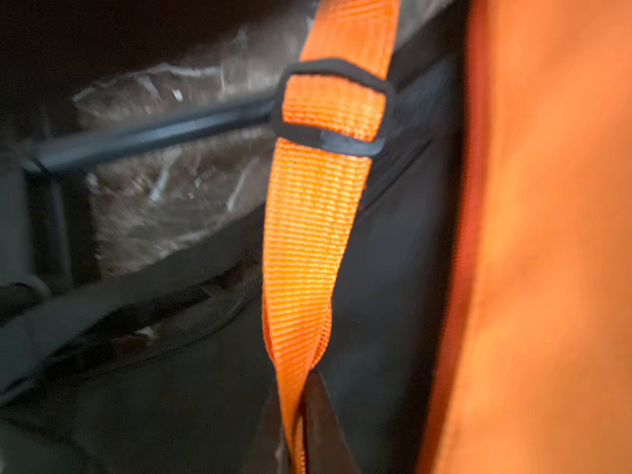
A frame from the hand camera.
Prompt: From the camera's point of view, is the strap at x=310, y=247 or pixel x=19, y=155 farther away?
Response: pixel x=19, y=155

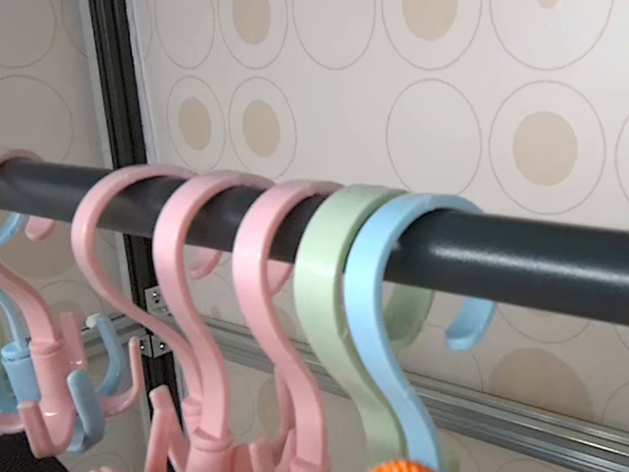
Prompt: From the camera's point of view, is pixel x=181, y=294 or pixel x=36, y=207 farther away?
Response: pixel x=36, y=207

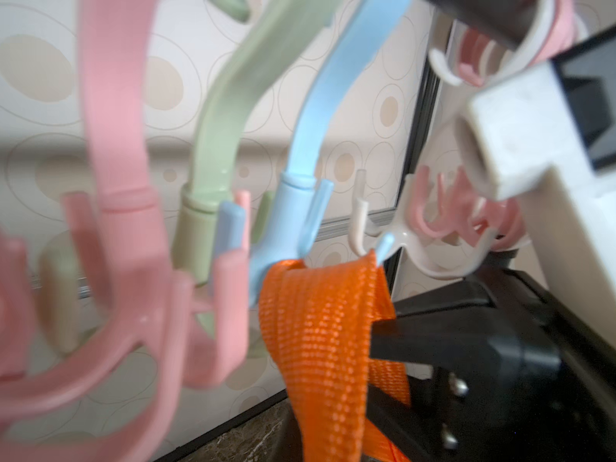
Prompt: From the camera's point of view, is pixel x=362, y=169 or pixel x=506, y=88 farther away?
Response: pixel x=362, y=169

